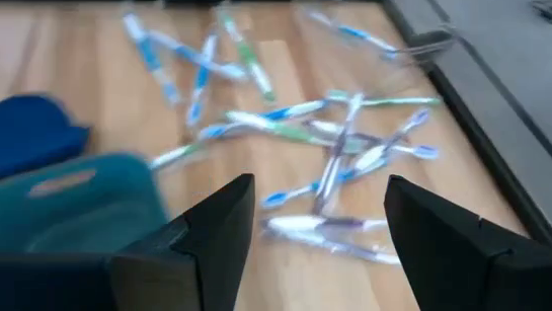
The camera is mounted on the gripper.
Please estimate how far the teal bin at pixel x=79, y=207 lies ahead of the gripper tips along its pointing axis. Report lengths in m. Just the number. 0.18
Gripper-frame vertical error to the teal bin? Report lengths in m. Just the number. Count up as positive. -0.13
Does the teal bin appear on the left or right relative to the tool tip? left
